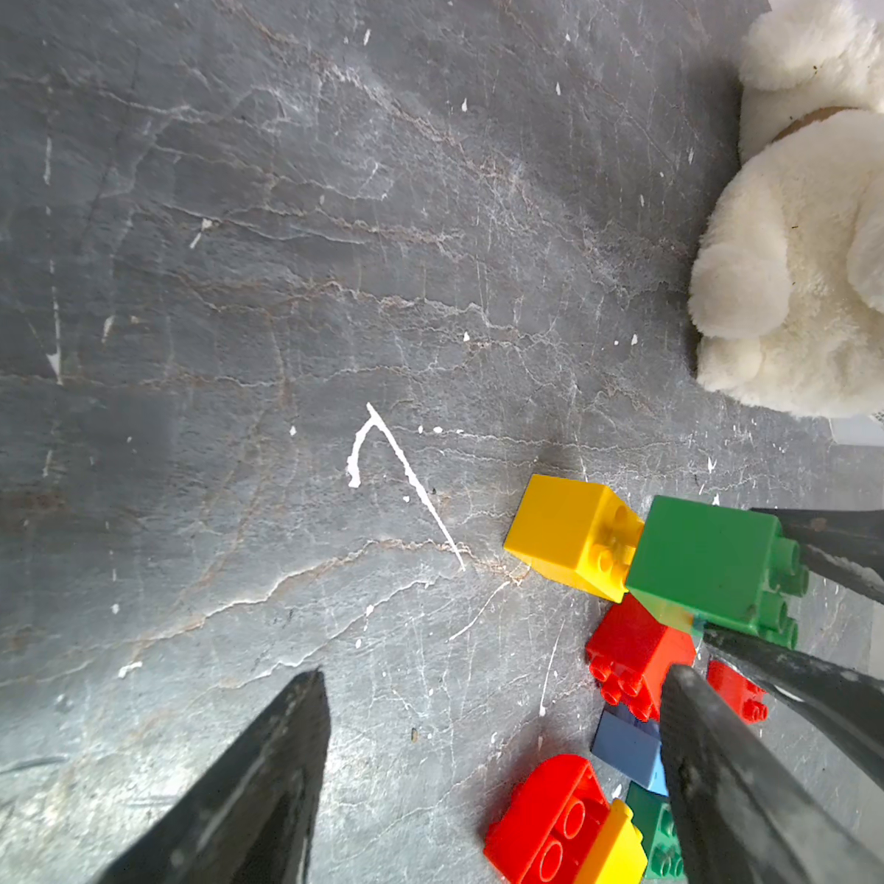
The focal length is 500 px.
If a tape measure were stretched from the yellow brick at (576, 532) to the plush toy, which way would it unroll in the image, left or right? Right
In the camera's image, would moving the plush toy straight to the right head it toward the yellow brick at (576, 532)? No
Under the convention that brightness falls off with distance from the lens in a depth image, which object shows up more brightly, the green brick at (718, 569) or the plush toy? The green brick
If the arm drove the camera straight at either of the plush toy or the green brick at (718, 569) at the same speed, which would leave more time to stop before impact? The plush toy
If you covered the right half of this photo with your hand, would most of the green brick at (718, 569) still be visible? No
